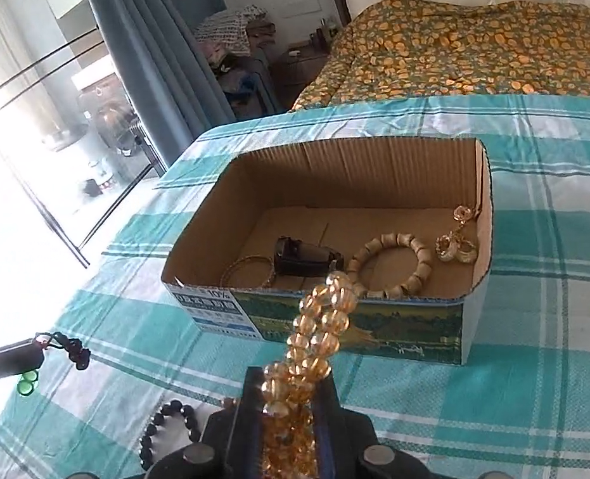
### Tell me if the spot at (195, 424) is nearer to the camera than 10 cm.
No

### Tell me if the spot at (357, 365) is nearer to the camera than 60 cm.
Yes

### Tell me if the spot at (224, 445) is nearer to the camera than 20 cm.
Yes

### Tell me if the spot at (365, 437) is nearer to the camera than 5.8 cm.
No

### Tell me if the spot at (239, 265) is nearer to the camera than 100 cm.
Yes

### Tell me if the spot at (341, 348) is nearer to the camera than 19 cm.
No

